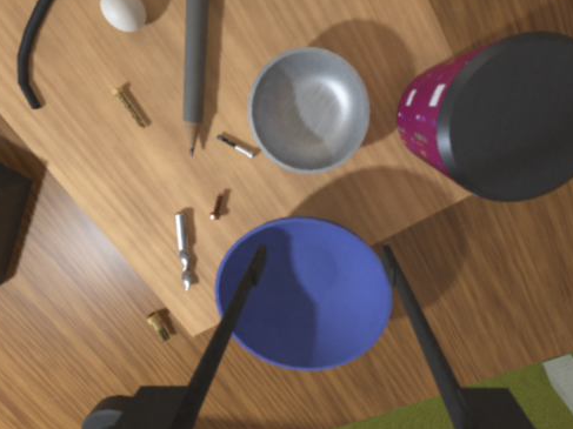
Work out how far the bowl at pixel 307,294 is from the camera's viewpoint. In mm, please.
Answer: 290 millimeters
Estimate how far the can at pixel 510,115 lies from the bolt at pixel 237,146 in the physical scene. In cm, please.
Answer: 19.1 centimeters
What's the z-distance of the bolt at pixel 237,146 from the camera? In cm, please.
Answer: 24.9 centimeters
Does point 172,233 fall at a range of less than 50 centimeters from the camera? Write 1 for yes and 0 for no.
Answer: 1
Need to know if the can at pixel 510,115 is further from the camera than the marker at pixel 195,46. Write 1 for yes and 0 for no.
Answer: 0
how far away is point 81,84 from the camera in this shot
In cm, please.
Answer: 25.9 centimeters
